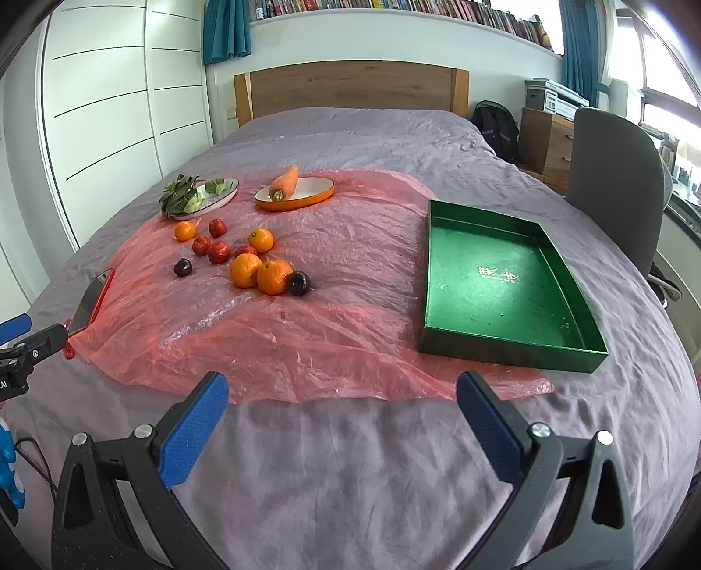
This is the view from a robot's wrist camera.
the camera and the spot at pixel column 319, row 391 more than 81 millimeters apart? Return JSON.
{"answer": true}
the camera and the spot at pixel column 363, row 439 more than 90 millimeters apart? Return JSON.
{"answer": true}
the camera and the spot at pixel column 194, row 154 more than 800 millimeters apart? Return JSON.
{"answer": true}
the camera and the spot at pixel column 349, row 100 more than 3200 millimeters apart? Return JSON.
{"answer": false}
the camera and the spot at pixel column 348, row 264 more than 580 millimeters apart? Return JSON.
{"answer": false}
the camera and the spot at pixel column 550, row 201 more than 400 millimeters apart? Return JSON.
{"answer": true}
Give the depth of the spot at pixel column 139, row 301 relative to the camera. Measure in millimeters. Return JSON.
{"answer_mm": 295}
